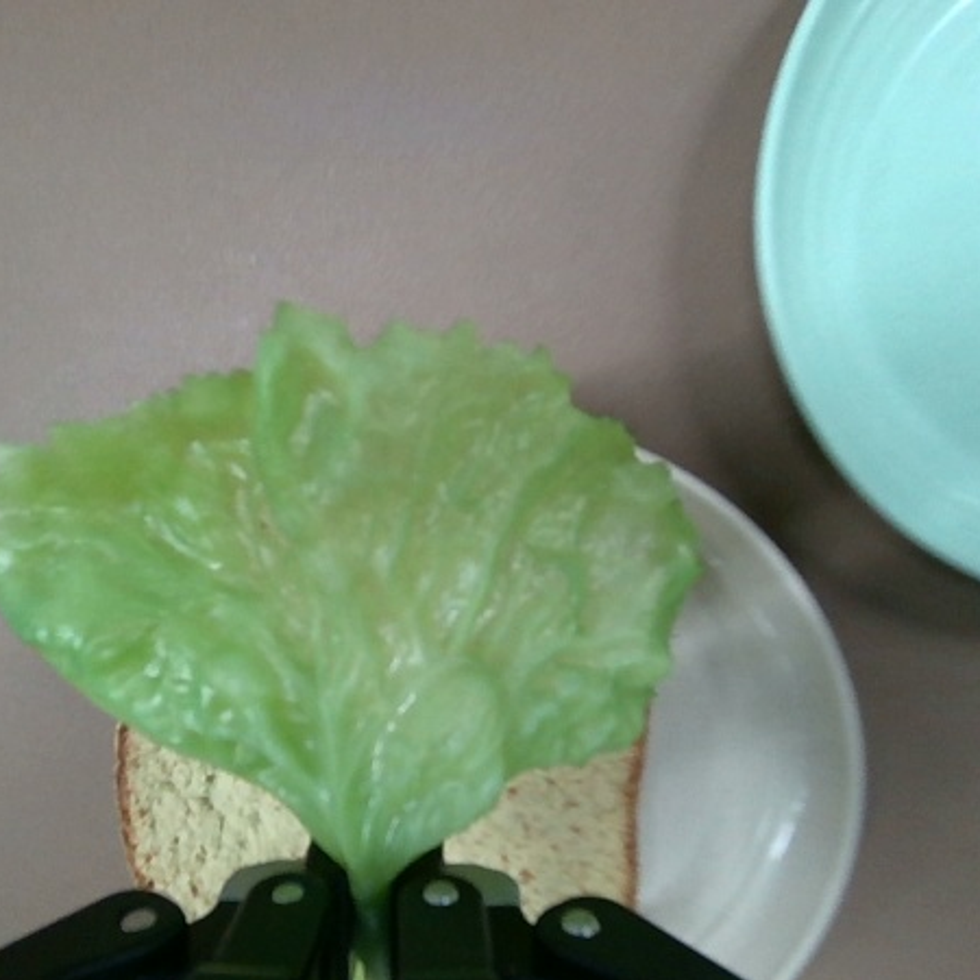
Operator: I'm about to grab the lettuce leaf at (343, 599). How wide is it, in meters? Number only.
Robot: 0.083
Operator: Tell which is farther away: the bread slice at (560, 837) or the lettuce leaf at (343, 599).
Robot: bread slice
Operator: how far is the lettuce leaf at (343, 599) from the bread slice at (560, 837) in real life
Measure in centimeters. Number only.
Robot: 14.1
